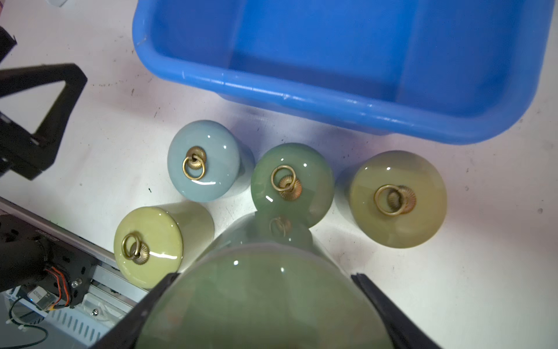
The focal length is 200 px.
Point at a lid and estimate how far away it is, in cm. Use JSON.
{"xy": [200, 182], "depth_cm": 20.2}
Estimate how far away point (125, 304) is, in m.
0.301
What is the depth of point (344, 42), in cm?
27.6
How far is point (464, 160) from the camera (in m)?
0.245
